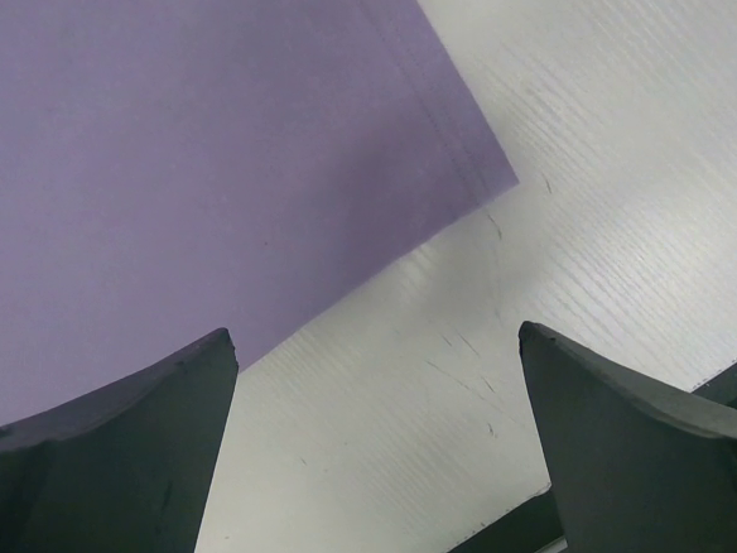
depth order the surface at (564,344) vs the surface at (706,514) - farther: surface at (564,344)
the surface at (116,418)-the surface at (514,344) closer to camera: surface at (116,418)
the surface at (540,89) range from camera (inches): 7.8
Euclidean distance the surface at (706,514) to the surface at (514,344) (inches): 6.3
range to the surface at (530,283) (inches): 8.5
